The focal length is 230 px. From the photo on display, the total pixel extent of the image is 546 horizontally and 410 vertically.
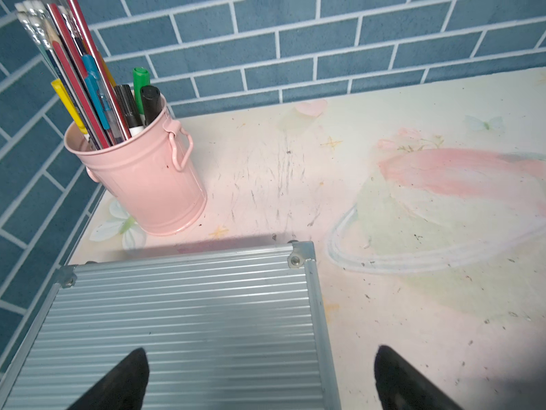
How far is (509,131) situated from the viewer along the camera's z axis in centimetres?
30.0

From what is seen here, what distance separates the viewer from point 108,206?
0.299 metres

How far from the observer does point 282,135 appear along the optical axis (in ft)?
1.151

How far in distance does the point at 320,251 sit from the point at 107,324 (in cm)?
18.6

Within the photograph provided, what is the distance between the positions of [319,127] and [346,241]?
18.4 cm

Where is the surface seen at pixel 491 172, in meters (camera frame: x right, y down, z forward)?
(0.241, -0.034, 0.264)

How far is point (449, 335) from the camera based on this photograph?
179 mm

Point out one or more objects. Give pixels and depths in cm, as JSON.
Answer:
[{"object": "pink bucket-shaped pencil cup", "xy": [154, 185], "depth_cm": 21.5}, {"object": "smaller silver briefcase-style case", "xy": [188, 319], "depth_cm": 15.9}]

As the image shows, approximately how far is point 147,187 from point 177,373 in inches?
5.84

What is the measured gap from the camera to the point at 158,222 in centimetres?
24.6

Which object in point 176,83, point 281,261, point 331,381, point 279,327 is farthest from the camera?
point 176,83

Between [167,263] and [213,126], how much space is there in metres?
0.266

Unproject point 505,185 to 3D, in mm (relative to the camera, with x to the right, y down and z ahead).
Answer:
(245, -20, 253)

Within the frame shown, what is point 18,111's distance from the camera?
284 millimetres

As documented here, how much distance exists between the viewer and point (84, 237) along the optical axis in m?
0.272

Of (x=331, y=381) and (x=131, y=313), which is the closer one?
(x=331, y=381)

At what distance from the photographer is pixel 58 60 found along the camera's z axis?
181 millimetres

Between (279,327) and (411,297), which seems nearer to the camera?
(279,327)
